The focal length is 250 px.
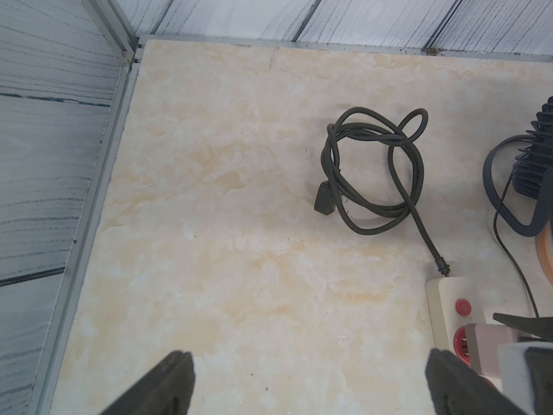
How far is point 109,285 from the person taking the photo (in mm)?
300

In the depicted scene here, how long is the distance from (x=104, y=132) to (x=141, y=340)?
10.94 inches

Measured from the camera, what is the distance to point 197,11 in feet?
1.24

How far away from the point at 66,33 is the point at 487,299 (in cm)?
59.2

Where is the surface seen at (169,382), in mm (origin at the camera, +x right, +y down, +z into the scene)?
(-32, 50, 79)

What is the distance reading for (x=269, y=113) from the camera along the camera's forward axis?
365 mm

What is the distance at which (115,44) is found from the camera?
1.319ft

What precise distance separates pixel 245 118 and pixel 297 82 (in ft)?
0.32

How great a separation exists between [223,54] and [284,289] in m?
0.34

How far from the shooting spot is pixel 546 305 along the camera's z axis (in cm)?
26.4

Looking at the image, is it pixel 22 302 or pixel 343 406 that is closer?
pixel 343 406

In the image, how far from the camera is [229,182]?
33.3 centimetres

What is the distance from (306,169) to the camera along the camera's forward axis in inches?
13.13

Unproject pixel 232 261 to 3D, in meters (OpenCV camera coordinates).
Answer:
(-0.049, 0.060, 0.301)

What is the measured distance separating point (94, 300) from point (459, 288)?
40.2cm

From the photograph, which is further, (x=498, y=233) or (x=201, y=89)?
(x=201, y=89)

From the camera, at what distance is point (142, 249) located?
0.31m

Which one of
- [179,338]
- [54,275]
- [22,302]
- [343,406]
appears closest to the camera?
[343,406]

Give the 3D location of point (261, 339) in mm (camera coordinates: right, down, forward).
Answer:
(-14, 134, 272)

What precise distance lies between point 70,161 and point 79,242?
0.10 m

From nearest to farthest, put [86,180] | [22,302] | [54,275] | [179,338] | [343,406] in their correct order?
[343,406] < [179,338] < [22,302] < [54,275] < [86,180]

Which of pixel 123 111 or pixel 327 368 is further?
pixel 123 111

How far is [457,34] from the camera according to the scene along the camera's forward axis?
370 mm
